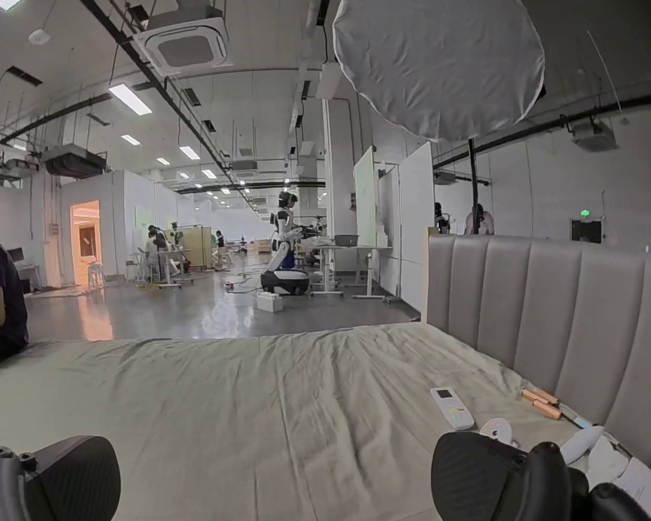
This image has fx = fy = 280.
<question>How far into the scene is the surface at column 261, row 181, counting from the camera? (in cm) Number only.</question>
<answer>732.0</answer>
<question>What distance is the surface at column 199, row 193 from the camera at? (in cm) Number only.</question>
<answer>685.8</answer>
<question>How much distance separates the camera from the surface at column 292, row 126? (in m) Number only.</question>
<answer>6.908</answer>
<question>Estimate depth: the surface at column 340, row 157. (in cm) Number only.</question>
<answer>594.9</answer>
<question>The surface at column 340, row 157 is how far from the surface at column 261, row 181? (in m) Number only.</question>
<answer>2.457</answer>
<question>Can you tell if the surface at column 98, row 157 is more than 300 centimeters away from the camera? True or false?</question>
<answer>true</answer>
